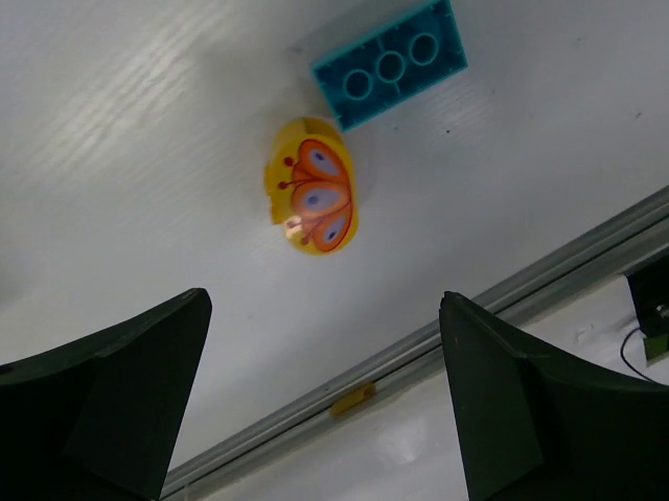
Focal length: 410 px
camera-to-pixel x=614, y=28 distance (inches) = 8.0
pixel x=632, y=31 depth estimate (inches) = 8.1
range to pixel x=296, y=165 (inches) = 7.4
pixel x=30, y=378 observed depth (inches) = 2.7
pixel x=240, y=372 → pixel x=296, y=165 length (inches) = 6.7
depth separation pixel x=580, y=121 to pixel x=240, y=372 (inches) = 2.6
